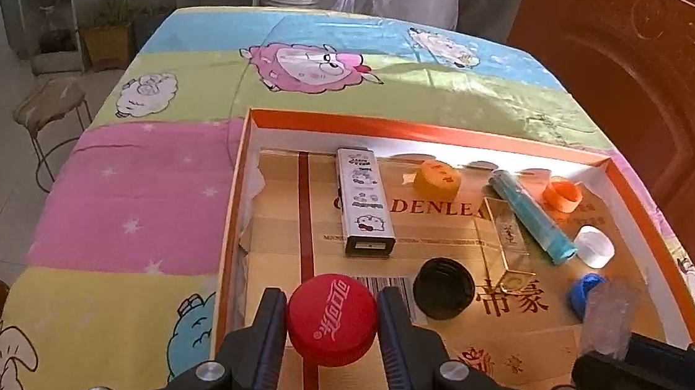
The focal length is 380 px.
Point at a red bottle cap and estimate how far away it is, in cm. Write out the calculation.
Pixel: (332, 314)
Endpoints: (332, 273), (332, 366)
Size in pixels = 366 − 273 = 93 px
True size ≈ 3.0 cm
Distance from the camera = focal length × true size / size in pixels = 380 × 3.0 / 93 = 12.3 cm
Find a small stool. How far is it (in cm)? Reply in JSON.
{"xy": [59, 96], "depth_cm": 86.1}
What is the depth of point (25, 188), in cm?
95.3
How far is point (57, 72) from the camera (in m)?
1.42
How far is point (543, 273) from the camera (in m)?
0.20
